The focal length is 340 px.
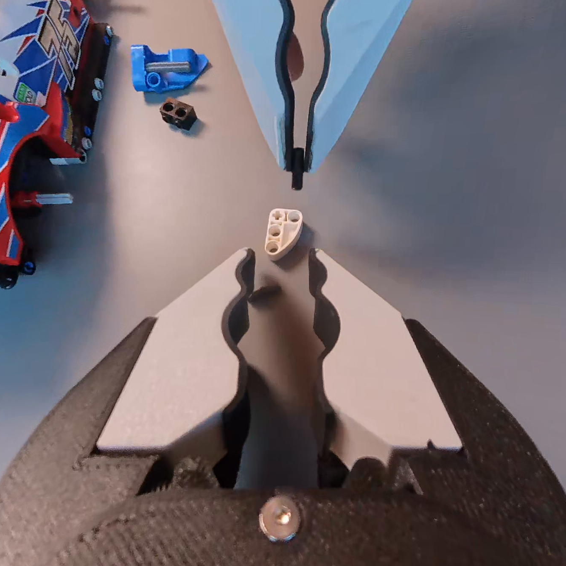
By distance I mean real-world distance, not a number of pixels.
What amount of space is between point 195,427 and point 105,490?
1.7cm

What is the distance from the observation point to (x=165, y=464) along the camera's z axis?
0.205ft

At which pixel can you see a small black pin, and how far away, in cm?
(296, 169), 13.5 cm

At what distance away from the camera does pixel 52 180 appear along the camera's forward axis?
18.2 cm

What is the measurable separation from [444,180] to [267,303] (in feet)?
0.348

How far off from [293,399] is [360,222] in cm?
8.8

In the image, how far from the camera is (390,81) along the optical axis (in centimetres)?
18.8

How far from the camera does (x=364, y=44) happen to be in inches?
4.08

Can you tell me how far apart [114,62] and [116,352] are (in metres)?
0.199

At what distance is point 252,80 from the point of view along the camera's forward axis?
116 millimetres

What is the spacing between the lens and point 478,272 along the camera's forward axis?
154 millimetres

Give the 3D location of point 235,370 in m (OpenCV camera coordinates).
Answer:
(-0.011, 0.020, 0.079)

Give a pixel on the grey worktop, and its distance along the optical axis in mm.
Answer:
(493, 141), 173 mm

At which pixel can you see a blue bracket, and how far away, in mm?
(166,68), 185 mm

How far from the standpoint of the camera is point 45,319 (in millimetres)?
160

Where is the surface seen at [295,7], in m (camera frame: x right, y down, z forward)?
(0.007, -0.167, 0.208)

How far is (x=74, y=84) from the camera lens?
18.9 cm
